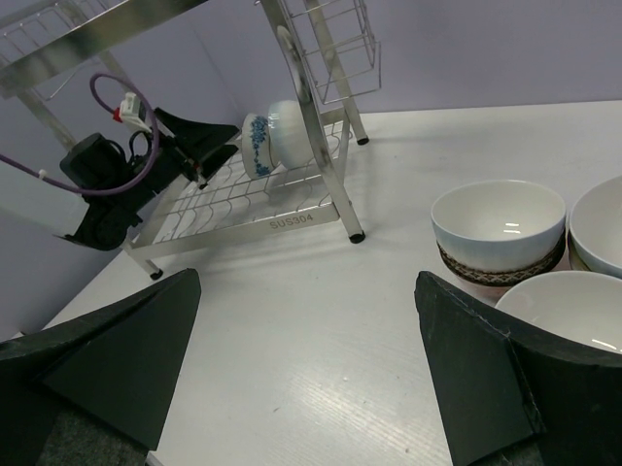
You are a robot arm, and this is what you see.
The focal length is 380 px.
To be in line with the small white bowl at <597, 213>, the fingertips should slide 246 mm to the right.
